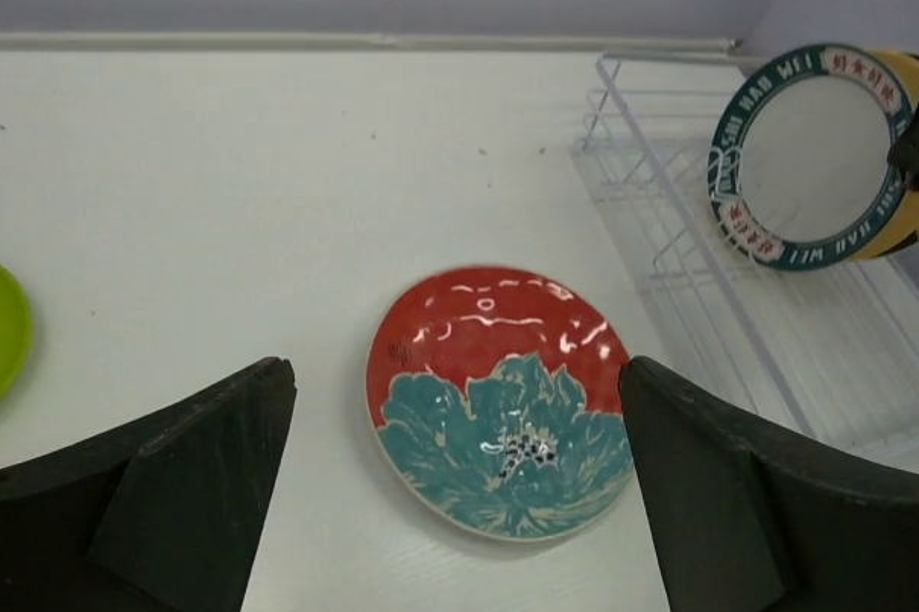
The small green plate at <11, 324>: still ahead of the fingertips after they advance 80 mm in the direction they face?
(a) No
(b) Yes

b

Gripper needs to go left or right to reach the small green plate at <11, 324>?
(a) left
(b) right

a

